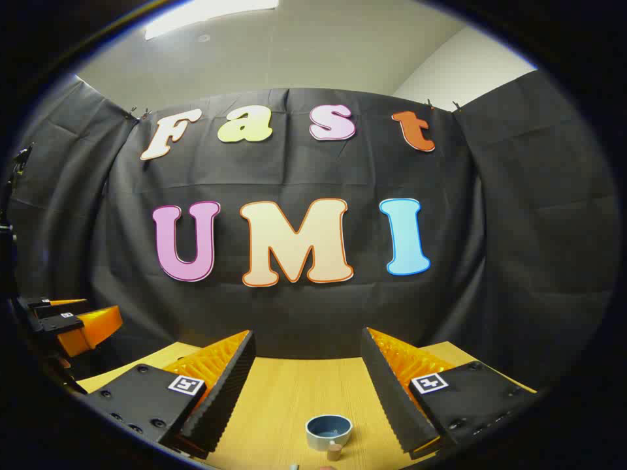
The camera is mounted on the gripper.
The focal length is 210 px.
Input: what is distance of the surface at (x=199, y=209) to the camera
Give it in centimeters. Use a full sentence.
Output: The distance from the camera to the surface at (x=199, y=209) is 63.7 centimeters.
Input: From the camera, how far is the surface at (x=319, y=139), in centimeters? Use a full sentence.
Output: The z-distance from the camera to the surface at (x=319, y=139) is 74.8 centimeters.
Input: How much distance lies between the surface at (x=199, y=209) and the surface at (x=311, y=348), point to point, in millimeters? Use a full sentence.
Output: The distance separating the surface at (x=199, y=209) and the surface at (x=311, y=348) is roughly 670 millimeters.
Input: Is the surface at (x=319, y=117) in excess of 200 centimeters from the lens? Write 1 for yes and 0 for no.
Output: 0
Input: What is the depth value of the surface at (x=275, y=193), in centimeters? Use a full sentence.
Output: The surface at (x=275, y=193) sits 69.1 centimeters from the camera.
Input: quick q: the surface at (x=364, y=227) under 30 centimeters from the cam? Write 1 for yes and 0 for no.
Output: 0
